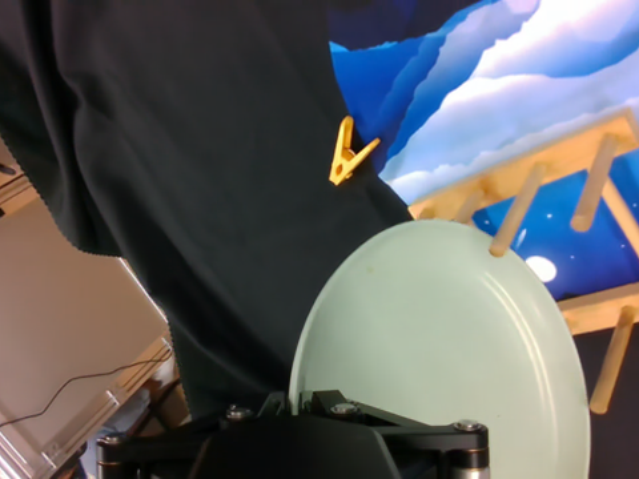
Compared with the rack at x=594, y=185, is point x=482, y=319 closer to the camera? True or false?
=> True.
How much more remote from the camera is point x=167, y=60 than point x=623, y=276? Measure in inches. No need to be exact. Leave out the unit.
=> 4
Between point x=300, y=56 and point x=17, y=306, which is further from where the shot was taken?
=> point x=17, y=306
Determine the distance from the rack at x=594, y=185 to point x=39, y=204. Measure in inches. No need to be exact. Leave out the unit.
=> 80
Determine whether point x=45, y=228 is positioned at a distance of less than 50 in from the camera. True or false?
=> False.
